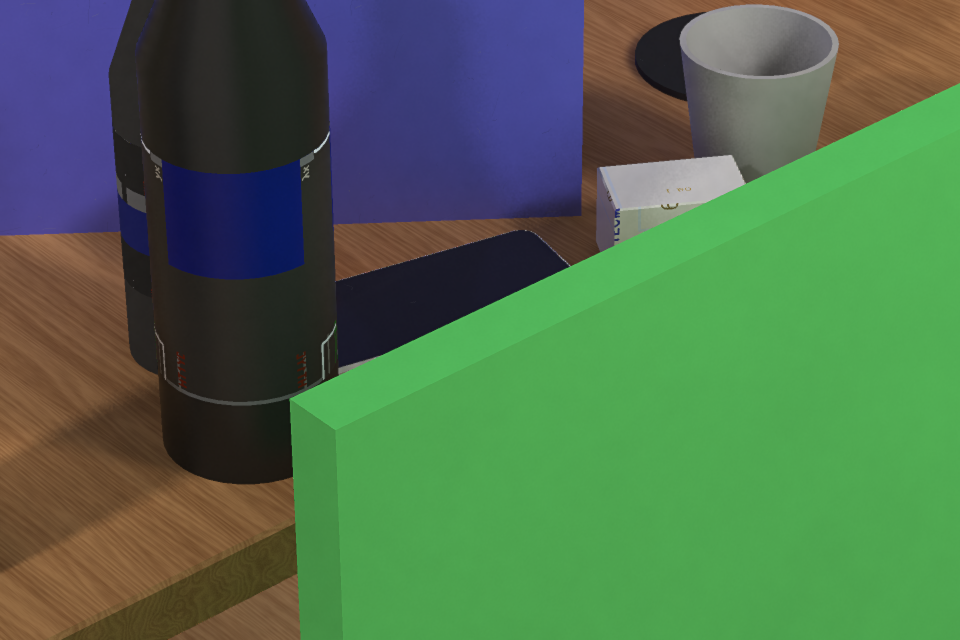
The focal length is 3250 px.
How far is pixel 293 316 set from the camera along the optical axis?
132.2 centimetres

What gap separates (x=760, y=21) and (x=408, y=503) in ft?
2.252

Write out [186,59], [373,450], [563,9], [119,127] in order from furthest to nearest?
[563,9] → [119,127] → [186,59] → [373,450]

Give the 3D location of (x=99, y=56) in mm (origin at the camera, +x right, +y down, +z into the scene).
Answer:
(-173, -120, 1480)

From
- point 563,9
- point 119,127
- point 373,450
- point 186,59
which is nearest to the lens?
point 373,450

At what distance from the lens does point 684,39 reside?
4.983 feet

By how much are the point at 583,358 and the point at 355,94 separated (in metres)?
0.583

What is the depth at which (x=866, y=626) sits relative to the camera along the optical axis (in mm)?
1095

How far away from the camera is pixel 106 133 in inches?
59.11

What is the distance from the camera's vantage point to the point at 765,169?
1.520 m

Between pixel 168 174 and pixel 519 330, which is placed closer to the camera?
pixel 519 330

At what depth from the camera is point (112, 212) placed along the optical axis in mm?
1524

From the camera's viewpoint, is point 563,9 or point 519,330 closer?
point 519,330

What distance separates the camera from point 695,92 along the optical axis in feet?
4.963

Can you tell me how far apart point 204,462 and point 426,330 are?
13.6 cm

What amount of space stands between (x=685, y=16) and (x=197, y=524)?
1.615 feet

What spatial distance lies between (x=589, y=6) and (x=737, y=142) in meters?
0.232

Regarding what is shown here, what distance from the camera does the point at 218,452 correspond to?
1.352m

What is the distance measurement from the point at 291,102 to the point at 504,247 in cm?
25.0

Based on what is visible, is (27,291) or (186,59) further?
(27,291)

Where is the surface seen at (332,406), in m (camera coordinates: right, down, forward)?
(-0.040, 0.024, 0.884)

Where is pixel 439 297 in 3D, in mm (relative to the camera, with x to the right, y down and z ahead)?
(-18, -10, 1465)

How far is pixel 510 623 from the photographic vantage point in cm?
96.2
